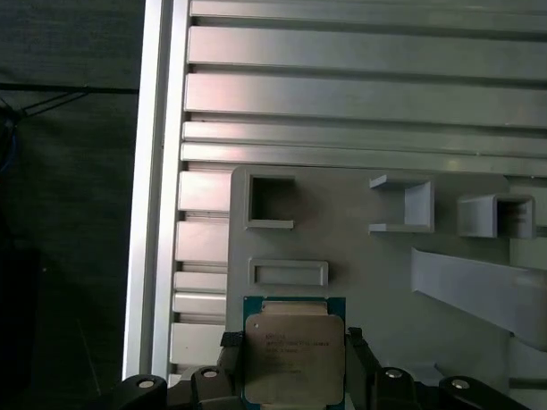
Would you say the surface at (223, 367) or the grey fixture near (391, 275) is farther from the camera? the grey fixture near (391, 275)
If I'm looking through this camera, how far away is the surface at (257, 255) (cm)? 27.2 centimeters
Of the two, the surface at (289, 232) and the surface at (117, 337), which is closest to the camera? the surface at (289, 232)
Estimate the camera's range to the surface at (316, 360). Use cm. 15.0 centimeters
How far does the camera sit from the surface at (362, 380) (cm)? 12.0 centimeters
